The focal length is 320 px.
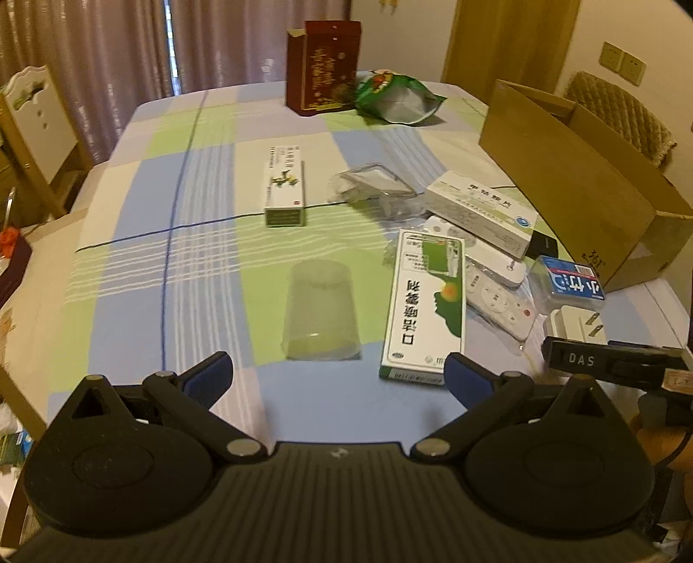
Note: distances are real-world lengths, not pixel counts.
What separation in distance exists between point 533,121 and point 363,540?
1.493 feet

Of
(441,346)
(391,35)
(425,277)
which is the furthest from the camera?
(391,35)

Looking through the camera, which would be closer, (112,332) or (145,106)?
(112,332)

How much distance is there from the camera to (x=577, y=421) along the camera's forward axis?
0.056 metres

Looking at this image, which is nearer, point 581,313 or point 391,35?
point 581,313

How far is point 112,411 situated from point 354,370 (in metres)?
0.172

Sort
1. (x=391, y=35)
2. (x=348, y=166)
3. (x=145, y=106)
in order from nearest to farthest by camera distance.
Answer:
1. (x=348, y=166)
2. (x=145, y=106)
3. (x=391, y=35)

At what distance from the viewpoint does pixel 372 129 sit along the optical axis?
0.457 metres

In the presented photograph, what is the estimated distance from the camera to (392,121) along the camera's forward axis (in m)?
0.468

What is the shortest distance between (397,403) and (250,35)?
4.902 feet

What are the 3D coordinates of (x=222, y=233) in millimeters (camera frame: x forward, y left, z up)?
(295, 112, 41)

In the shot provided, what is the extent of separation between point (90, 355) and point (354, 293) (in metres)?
0.228

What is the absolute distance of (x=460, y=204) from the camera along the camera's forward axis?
287 millimetres

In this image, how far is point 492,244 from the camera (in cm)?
29.2

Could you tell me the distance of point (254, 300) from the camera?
9.79 inches

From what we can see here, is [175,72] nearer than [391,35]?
No

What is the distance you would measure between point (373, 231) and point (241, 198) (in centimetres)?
14.5

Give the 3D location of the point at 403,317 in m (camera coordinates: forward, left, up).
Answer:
(0.207, -0.042, -0.027)

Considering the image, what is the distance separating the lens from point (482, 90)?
747 mm

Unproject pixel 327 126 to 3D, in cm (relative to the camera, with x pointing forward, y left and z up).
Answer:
(45.1, 1.8, 22.6)

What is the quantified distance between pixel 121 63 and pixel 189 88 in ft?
1.174

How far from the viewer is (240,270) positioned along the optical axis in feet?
0.879

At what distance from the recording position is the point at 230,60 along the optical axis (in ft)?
3.723
